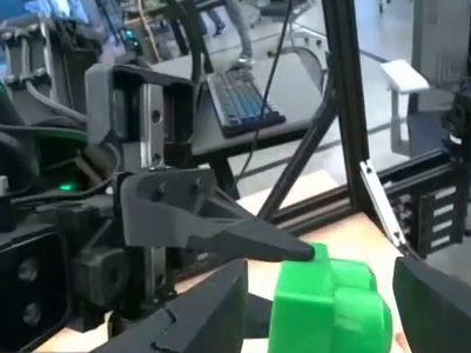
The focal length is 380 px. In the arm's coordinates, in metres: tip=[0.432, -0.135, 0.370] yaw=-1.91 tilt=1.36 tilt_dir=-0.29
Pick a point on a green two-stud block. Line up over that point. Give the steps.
Green two-stud block: at (329, 318)
Where the gripper would land: (330, 327)
Gap right in the picture ≈ 0.000 m
Gap up in the picture ≈ 0.003 m
Picture right, in the arm's axes = (cos(yaw), sin(yaw)) = (cos(-1.91), sin(-1.91)) = (-0.333, -0.943)
Picture up, in the arm's axes = (-sin(yaw), cos(yaw)) = (0.943, -0.333)
Move = gap right × picture right + gap up × picture up = 0.000 × (-0.333, -0.943) + 0.003 × (0.943, -0.333) = (0.003, -0.001) m
Target = tip + move = (0.432, -0.135) + (0.003, -0.001) = (0.435, -0.136) m
Distance to move = √(0.003² + (-0.001)²) = 0.003 m
Lined up already (within 0.02 m)? 0.003 < 0.02, so yes
